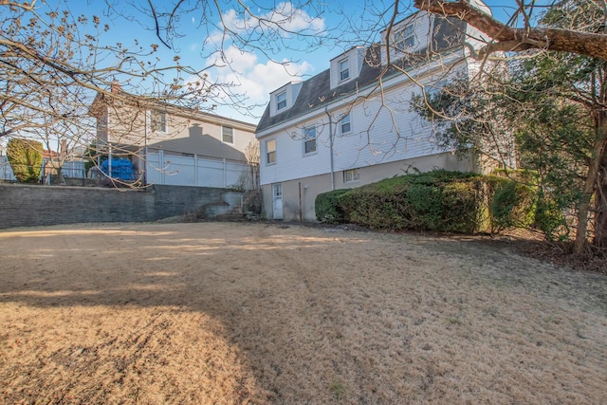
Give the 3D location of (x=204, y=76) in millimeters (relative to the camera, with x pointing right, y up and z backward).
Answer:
(-1157, 1473, -3459)

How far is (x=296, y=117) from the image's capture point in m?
13.9

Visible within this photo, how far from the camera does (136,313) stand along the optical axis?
320 centimetres

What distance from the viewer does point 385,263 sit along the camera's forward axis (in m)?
5.12

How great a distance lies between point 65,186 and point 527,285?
52.8 feet

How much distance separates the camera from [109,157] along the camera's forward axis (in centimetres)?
1352

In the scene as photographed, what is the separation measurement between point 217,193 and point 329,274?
14.5 meters

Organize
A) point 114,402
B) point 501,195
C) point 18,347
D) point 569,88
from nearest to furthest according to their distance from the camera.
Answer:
point 114,402 → point 18,347 → point 569,88 → point 501,195

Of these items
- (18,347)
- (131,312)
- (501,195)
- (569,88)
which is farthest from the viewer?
(501,195)

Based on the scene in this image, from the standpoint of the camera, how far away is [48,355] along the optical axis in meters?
2.46

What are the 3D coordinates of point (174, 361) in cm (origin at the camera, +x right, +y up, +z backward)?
(-103, -128, -238)

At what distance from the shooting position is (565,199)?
533 cm

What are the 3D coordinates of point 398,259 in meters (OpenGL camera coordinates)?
(1.72, -1.03, -5.35)

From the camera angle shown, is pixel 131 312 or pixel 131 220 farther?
pixel 131 220

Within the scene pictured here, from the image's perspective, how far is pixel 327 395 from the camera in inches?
81.4

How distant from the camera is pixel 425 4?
3.22 metres

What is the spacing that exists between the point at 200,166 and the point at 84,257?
12493 mm

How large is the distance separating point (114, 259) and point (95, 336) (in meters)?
3.06

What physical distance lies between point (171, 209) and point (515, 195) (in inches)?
593

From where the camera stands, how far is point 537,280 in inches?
179

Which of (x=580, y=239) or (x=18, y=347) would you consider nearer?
(x=18, y=347)

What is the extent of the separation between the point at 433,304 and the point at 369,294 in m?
0.75
